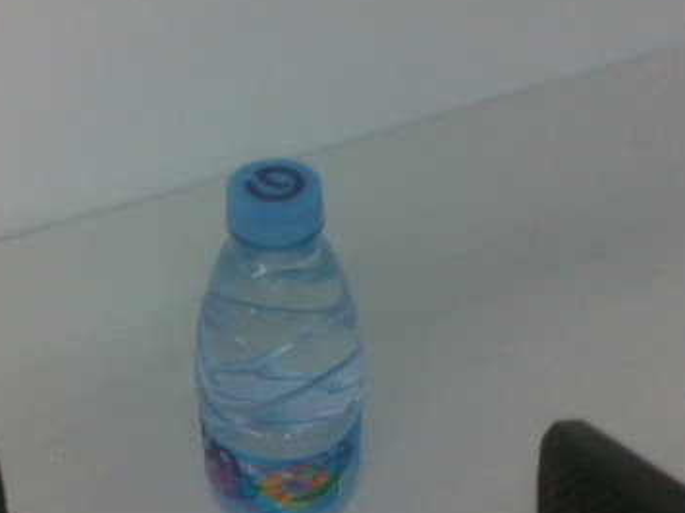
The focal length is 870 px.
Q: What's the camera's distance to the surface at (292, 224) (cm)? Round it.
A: 29 cm.
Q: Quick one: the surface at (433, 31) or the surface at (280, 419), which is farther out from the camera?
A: The surface at (433, 31) is the farther one.
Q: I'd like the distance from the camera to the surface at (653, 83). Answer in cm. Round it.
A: It's 74 cm away.
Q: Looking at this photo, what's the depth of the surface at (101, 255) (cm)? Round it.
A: Approximately 55 cm.
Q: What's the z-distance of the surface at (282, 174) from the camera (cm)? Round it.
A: Estimated at 29 cm.
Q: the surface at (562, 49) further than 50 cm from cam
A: Yes
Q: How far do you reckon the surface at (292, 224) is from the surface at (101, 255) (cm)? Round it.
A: Looks like 30 cm.
